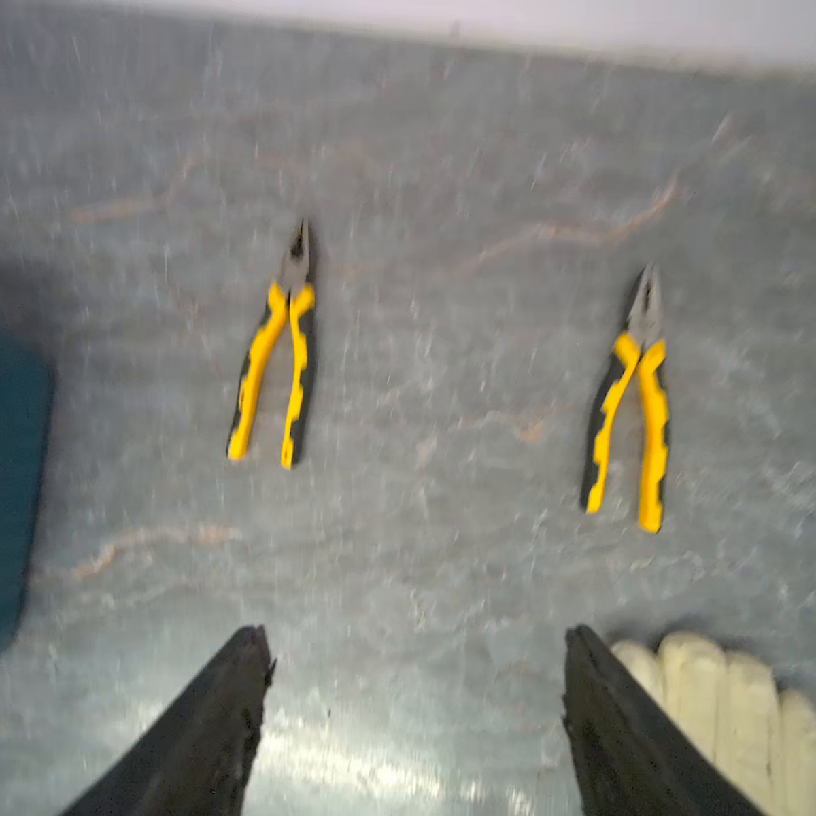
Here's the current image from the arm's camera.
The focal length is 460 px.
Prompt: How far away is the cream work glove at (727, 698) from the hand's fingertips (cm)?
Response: Approximately 30 centimeters

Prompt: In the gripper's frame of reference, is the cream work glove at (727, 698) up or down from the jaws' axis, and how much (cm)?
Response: 19 centimeters down

